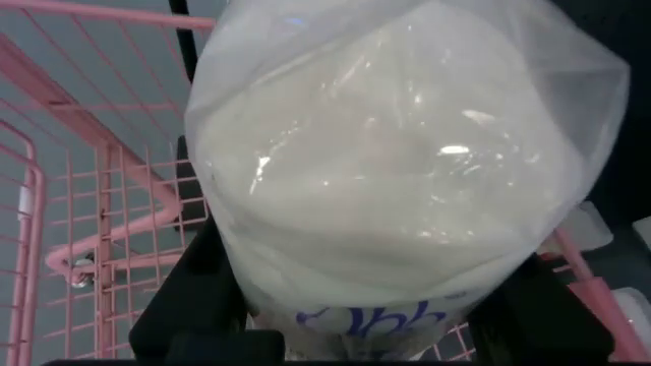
How much distance separates the camera from the spot at pixel 58,107? (Unit: inches) Digits only.

12.5

So how far away from us is the spot at pixel 265,341 in this picture? (Unit: inches) Digits only.

2.7

What's the distance from my viewpoint to the spot at pixel 563,305? (Unit: inches) Digits only.

3.1

I'd like the distance from the camera to the spot at pixel 516,297. (Unit: inches) Digits only.

3.2

How far away does the spot at pixel 533,312 sit from the point where this was shot? (Unit: inches) Digits only.

3.1

If I'm looking through this camera, how far away is the spot at pixel 639,312? (Unit: inches) Digits only.

14.6

Roughly how far is the spot at pixel 516,297 from the spot at pixel 265,341 in the actual scene? (Unit: inches) Digits only.

2.4

